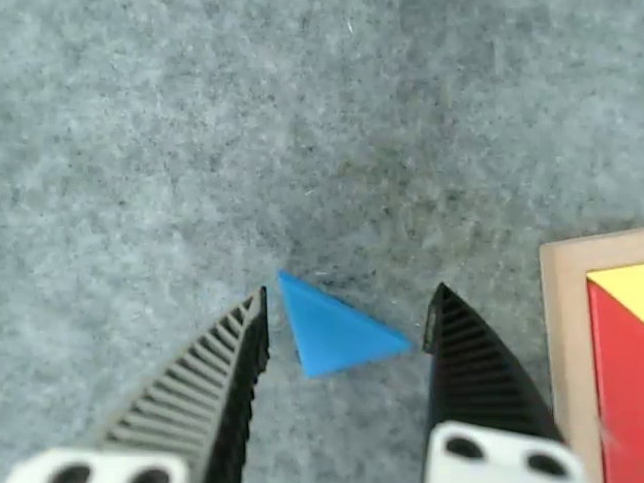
The actual distance between the light blue triangle seen at column 336, row 333 and the tray seen at column 563, row 335 is close to 0.07 m.
The light blue triangle seen at column 336, row 333 sits 0.14 m from the camera.
The depth of the tray seen at column 563, row 335 is 0.15 m.
The distance between the lens and the spot at column 13, row 169 is 0.13 m.
The estimated distance from the spot at column 353, row 233 to the spot at column 397, row 98 is 0.04 m.
